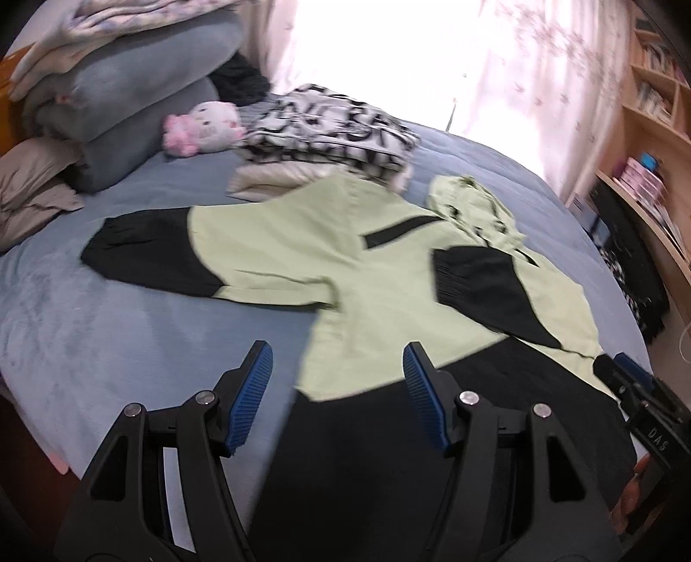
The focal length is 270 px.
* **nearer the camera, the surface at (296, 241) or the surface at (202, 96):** The surface at (296, 241).
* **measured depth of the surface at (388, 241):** 44.6 centimeters.
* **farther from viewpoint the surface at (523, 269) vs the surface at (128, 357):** The surface at (523, 269).
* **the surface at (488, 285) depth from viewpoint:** 41.4 centimeters.
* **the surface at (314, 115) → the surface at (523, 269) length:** 56.2 centimeters.
